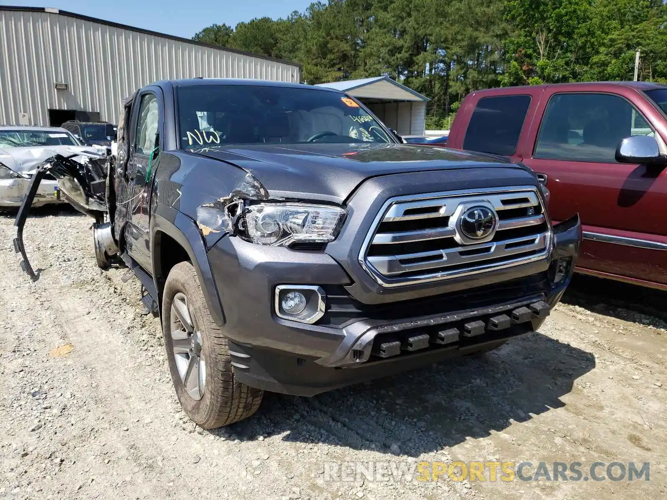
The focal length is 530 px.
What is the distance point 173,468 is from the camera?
104 inches

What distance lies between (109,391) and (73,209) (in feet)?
27.2

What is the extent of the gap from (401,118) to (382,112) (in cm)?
287

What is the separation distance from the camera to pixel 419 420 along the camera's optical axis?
304cm

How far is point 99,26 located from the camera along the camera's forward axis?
75.2ft

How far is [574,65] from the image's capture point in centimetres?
4172

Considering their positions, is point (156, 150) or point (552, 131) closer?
point (156, 150)

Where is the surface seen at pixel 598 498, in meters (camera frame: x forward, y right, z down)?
(2.41, 1.22, 1.14)

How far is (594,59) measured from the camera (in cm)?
4072

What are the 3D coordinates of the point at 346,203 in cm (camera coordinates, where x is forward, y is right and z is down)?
(229, 6, -20)

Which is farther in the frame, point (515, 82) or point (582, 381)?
point (515, 82)

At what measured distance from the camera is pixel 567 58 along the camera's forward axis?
4138cm

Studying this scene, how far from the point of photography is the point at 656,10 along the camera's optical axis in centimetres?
5419

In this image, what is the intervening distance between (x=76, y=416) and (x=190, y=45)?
25438 mm

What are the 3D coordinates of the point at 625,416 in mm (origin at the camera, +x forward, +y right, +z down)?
(3129, 1735, 988)

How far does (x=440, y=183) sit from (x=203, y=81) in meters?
2.25

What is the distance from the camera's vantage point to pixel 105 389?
3424 mm

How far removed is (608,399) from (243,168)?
267 centimetres

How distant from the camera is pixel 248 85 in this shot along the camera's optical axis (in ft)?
12.7

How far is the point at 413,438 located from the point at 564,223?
164 centimetres

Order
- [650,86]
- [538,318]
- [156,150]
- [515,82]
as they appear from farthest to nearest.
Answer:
[515,82] → [650,86] → [156,150] → [538,318]

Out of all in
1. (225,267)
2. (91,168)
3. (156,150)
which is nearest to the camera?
(225,267)

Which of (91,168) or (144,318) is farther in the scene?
(91,168)
